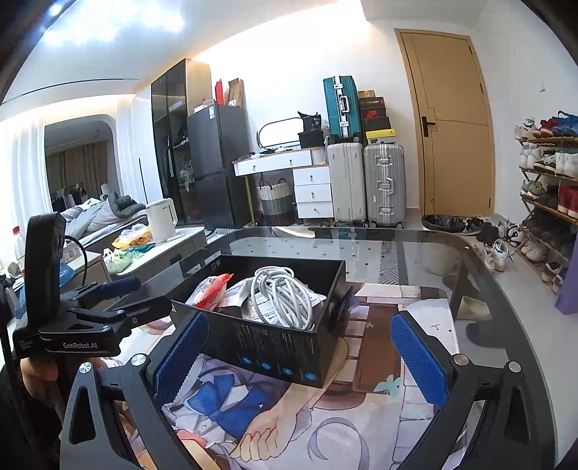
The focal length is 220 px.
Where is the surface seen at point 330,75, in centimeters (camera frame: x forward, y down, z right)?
(189.8, -171.3, 40.9)

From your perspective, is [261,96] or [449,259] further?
[261,96]

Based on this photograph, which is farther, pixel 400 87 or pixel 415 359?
pixel 400 87

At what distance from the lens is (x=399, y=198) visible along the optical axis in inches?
65.12

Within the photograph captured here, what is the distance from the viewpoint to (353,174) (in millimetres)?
1769

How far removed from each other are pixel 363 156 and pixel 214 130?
1.547m

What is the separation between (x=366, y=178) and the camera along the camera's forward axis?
5.726 feet

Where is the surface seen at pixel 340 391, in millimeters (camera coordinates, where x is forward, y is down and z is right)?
(155, 136, 43)

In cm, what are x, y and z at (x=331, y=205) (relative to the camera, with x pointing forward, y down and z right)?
(196.1, -26.9, 37.7)

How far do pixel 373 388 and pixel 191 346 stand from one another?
0.526 feet

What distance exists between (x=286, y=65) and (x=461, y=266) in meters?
2.657

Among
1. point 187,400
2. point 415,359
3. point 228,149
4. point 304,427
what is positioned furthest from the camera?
point 228,149

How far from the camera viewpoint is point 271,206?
2206 mm

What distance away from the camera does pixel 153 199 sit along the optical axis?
2957 mm

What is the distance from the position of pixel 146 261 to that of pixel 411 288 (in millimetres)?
990

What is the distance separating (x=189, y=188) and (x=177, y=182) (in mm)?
269

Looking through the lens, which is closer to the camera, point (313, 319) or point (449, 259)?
point (313, 319)

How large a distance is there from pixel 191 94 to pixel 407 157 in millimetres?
2620

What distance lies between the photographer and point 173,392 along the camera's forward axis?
59 millimetres

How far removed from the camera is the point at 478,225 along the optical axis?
1.353m

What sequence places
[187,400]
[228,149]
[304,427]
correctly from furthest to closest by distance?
1. [228,149]
2. [187,400]
3. [304,427]

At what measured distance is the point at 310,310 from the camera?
187 mm

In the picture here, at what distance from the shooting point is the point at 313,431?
12.1 centimetres
